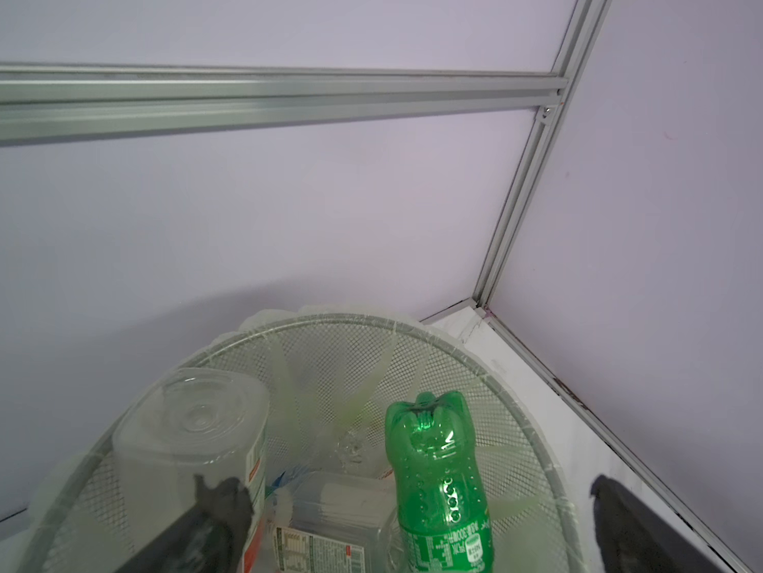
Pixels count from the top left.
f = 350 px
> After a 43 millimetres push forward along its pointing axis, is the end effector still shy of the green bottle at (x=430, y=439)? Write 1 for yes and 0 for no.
1
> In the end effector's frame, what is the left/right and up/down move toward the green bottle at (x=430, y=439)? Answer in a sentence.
Aligning the claw with the green bottle at (x=430, y=439) in gripper coordinates takes 3 millimetres to the right and 85 millimetres down.
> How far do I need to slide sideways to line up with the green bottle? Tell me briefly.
Roughly 3 millimetres to the right for the green bottle.
